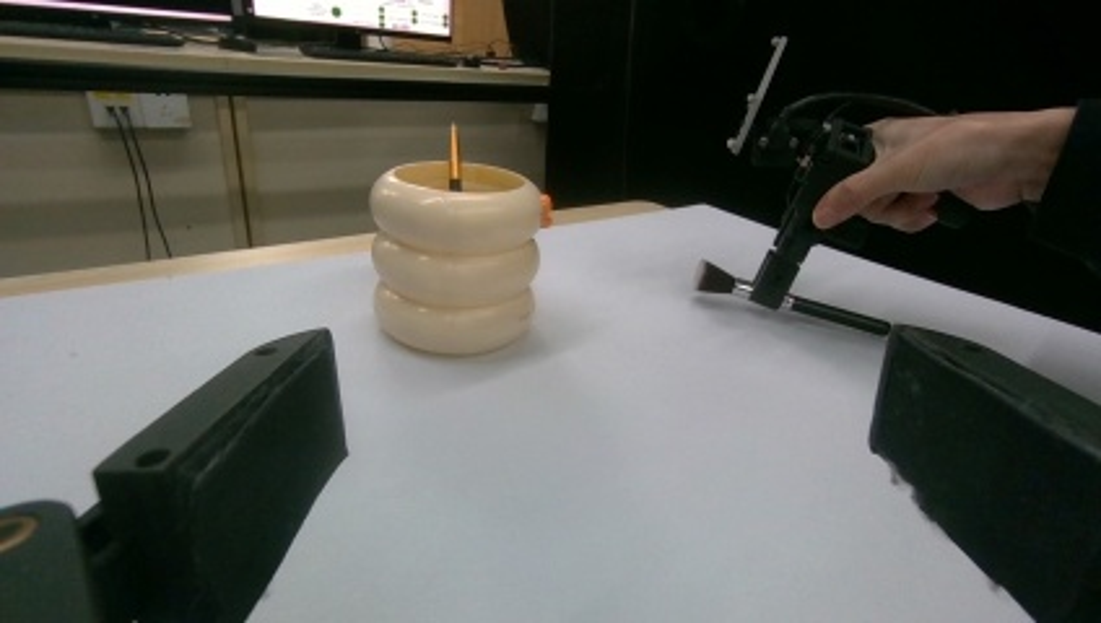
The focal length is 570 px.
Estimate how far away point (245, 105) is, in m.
1.328
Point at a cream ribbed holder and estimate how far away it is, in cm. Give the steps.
Pixel: (453, 250)
Opposite edges: (372, 258), (538, 258)
Apparent size = 538 - 372 = 166 px
Real size ≈ 9.7 cm
Depth = focal length · real size / apparent size = 570 · 9.7 / 166 = 33.3 cm
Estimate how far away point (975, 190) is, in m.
0.357
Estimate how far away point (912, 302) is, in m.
0.494
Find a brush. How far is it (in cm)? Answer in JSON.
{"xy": [717, 281], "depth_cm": 45.2}
